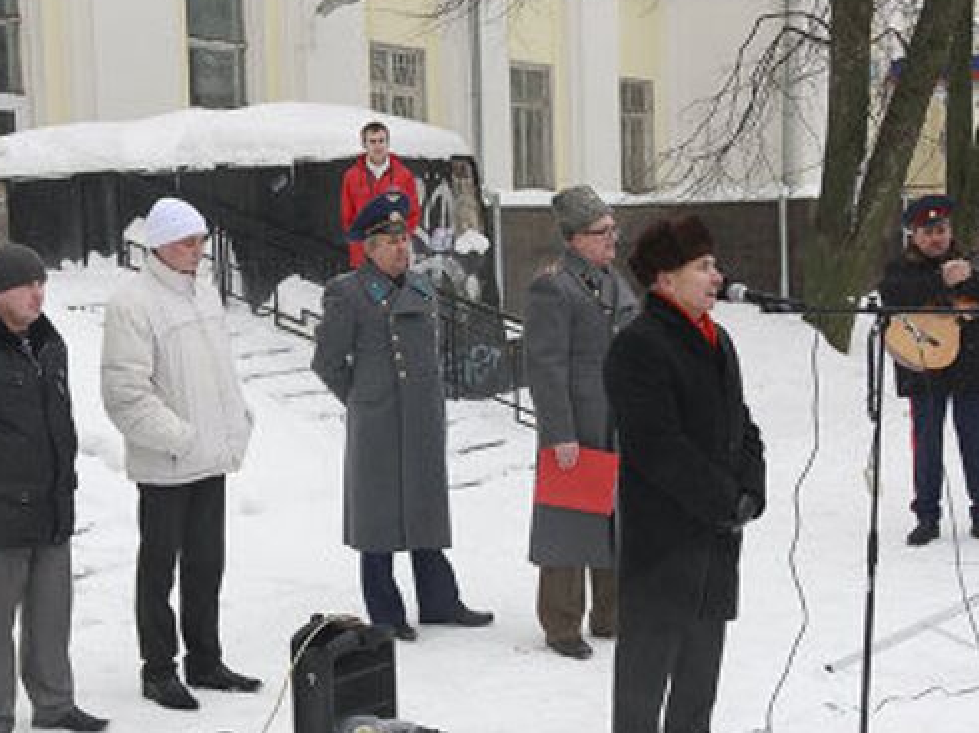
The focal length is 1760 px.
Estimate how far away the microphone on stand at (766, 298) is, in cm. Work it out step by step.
Endpoints: (721, 288), (802, 311)
Physical size: about 24.9 cm
Size in the image = sqrt((802 - 721)^2 + (311 - 288)^2) = 84 px
Depth = focal length * physical size / size in the image = 1760 * 24.9 / 84 = 521.7 cm
